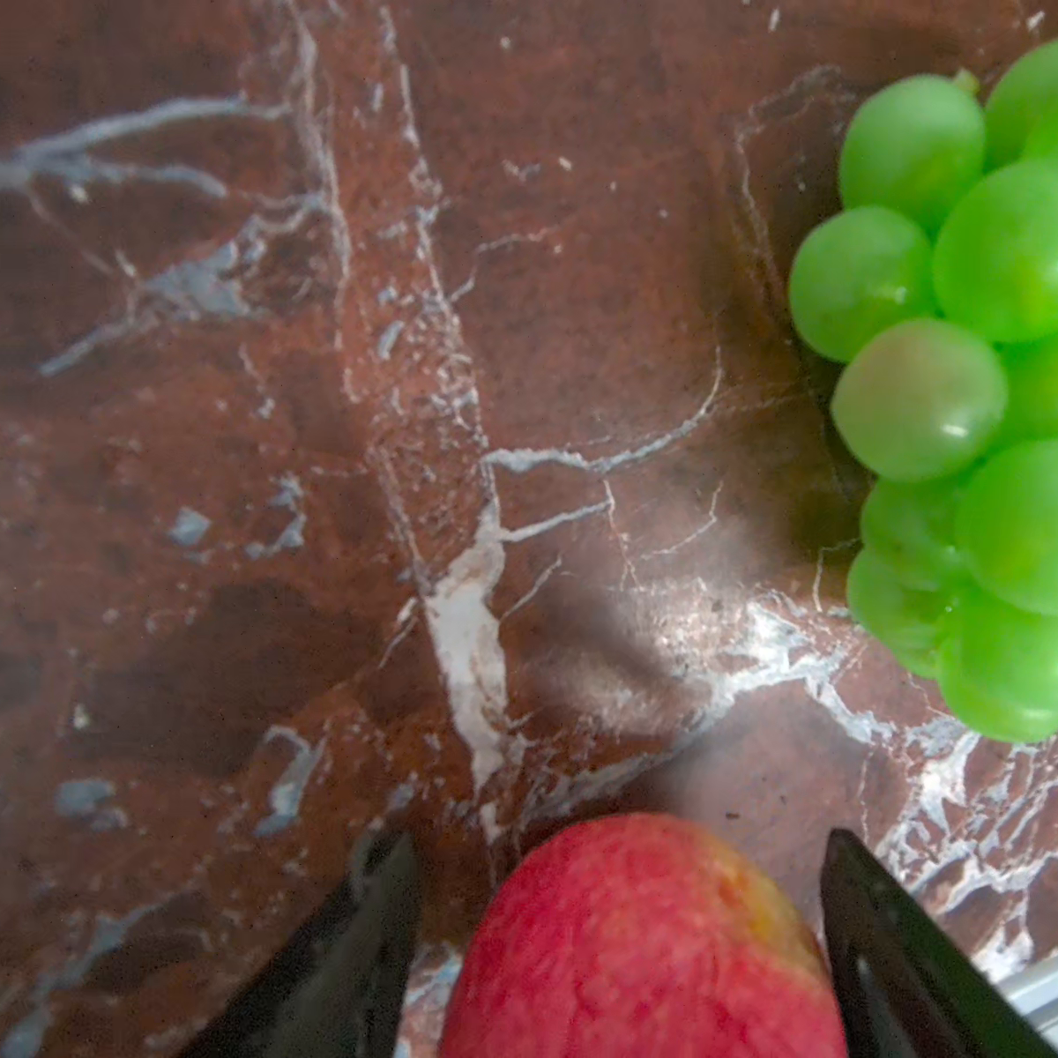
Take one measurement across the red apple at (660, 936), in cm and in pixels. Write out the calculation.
True size ≈ 4.9 cm
Endpoints: (475, 936), (813, 936)
Size in pixels = 813 − 475 = 338 px
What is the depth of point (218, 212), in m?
0.075
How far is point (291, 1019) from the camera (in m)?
0.061
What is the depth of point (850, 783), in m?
0.132
